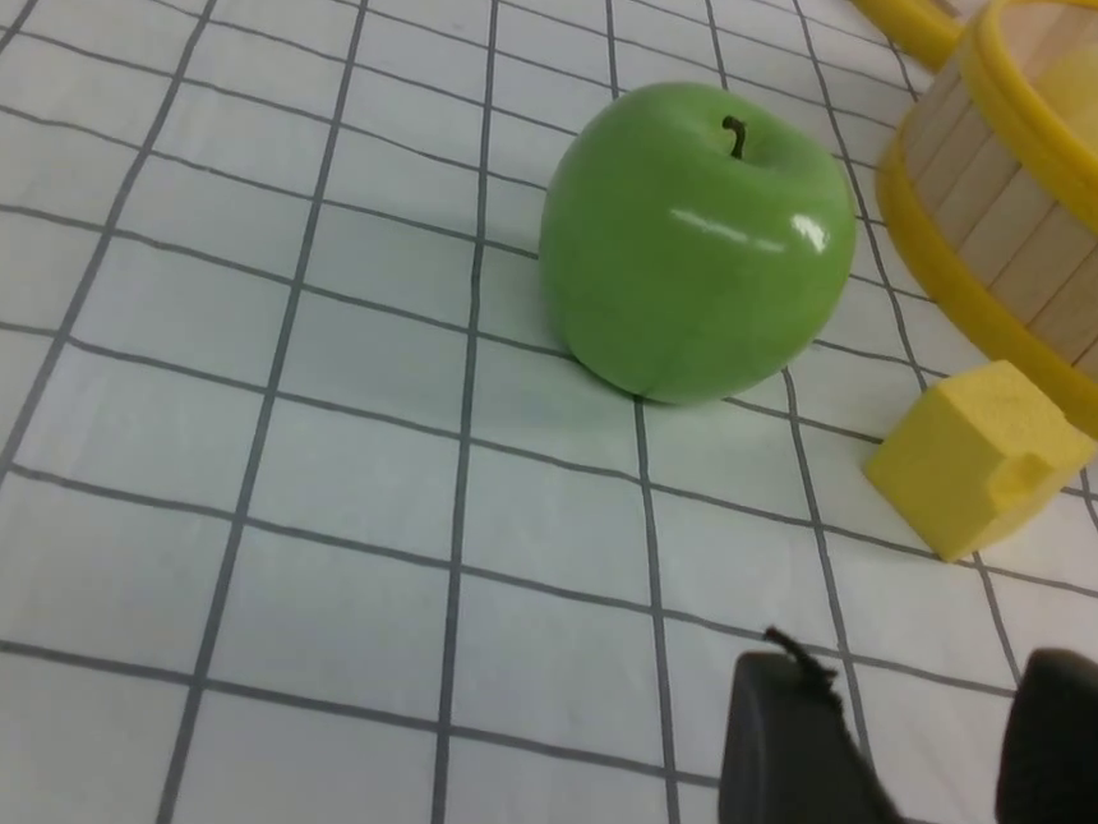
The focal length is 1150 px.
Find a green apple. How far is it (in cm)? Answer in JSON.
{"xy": [695, 225], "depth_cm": 26.4}
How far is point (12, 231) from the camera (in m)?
0.280
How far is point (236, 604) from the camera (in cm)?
22.8
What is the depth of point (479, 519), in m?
0.263
